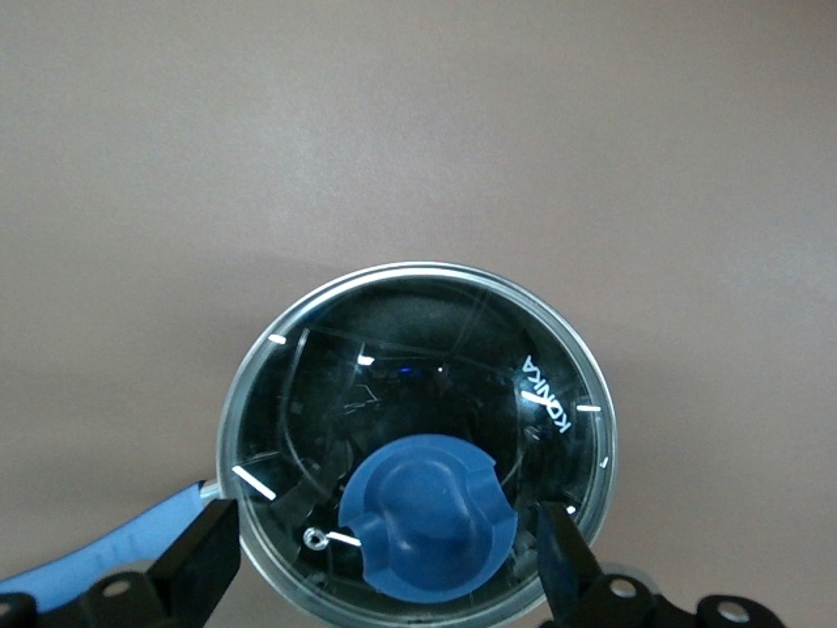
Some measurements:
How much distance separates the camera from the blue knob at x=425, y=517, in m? 0.174
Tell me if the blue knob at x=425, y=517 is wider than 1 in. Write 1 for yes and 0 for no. 1
